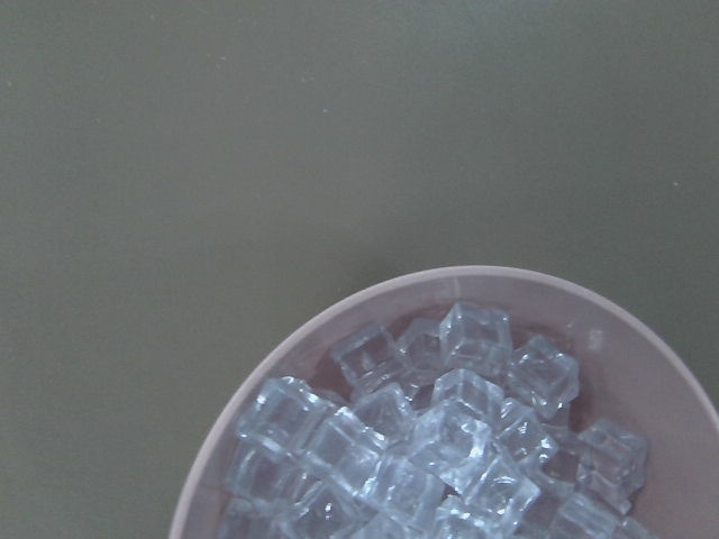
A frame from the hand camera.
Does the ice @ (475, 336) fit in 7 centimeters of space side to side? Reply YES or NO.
YES
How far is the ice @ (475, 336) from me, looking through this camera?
~21.5 centimeters
